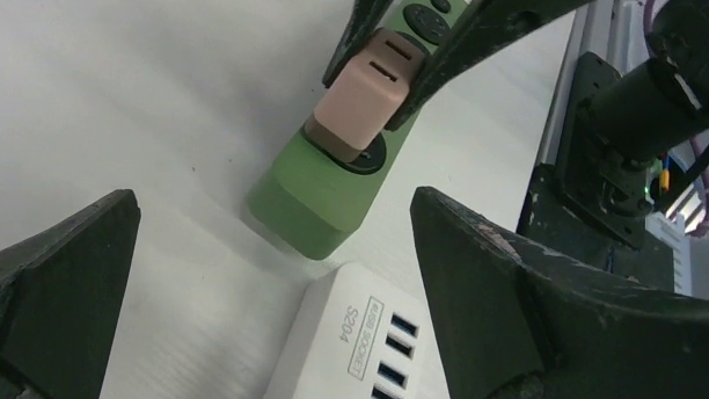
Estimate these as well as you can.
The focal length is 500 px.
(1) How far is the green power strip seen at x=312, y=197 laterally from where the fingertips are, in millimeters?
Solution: The lateral shift required before the jaws line up with the green power strip seen at x=312, y=197 is 15 millimeters right.
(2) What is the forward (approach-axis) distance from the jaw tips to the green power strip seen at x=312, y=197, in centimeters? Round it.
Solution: Projected onto the approach axis, the distance from the fingertips to the green power strip seen at x=312, y=197 comes to 3 centimeters.
